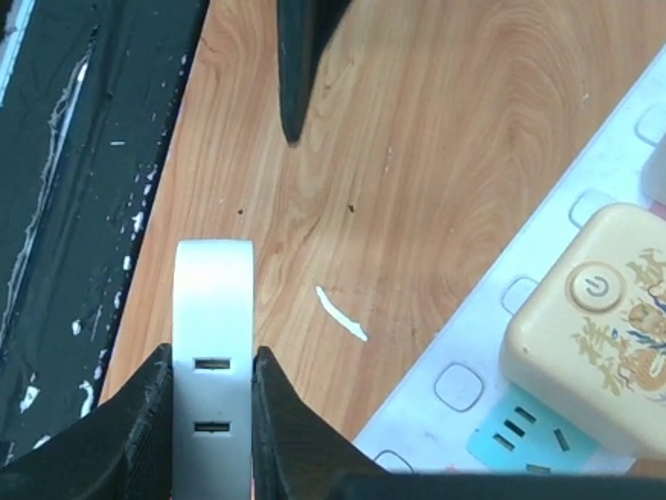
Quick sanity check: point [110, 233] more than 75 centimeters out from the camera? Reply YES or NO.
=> NO
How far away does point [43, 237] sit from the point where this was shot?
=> 34.8 centimeters
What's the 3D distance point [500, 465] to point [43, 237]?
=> 25.9 centimeters
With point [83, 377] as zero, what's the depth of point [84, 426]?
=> -22.6 centimeters
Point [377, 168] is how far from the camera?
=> 32.1 centimeters
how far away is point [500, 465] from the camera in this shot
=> 24.1 centimeters
